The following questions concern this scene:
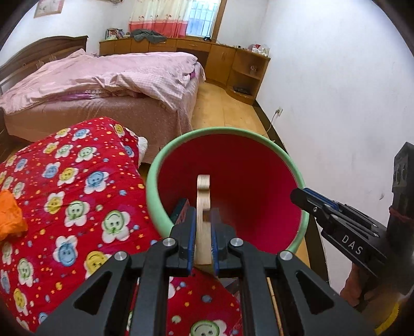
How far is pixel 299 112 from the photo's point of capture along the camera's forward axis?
3.546 feet

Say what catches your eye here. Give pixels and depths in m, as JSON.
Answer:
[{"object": "floral counter", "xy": [77, 206], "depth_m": 0.145}]

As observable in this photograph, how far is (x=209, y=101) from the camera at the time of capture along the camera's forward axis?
6.313ft

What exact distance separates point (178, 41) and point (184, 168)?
2940 mm

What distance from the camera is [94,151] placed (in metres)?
0.214

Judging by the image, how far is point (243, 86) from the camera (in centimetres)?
224.8

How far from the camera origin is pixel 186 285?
0.119m

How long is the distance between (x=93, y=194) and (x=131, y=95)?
0.606 metres

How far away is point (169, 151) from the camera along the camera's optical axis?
8.87 inches

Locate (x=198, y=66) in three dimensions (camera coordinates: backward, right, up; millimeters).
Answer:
(-1619, -80, 1259)

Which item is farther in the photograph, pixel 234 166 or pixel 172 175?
pixel 234 166

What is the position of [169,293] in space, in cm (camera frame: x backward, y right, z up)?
(-11.1, -3.3, -11.3)

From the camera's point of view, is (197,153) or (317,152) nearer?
(197,153)

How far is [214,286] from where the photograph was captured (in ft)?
0.407

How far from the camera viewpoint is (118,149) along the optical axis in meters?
0.231

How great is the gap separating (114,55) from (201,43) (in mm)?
1475

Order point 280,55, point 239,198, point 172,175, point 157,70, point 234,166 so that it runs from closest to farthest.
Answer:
1. point 172,175
2. point 234,166
3. point 239,198
4. point 157,70
5. point 280,55

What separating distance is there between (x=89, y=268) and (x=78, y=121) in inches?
32.40
